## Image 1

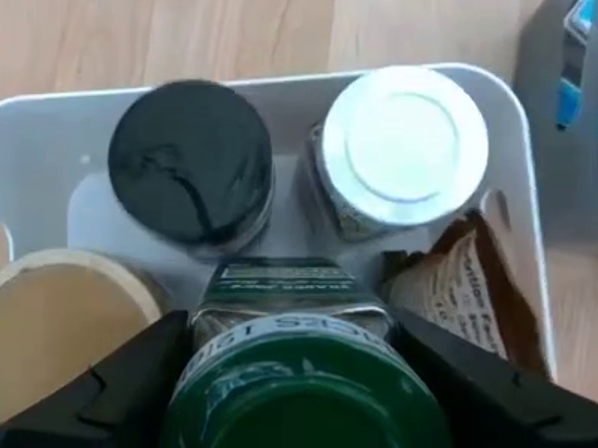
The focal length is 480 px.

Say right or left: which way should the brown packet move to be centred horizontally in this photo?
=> left
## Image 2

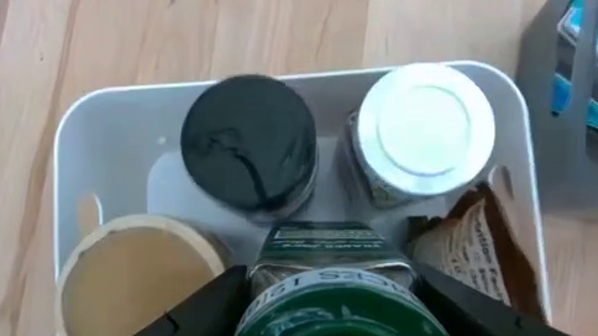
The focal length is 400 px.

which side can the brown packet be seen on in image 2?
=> right
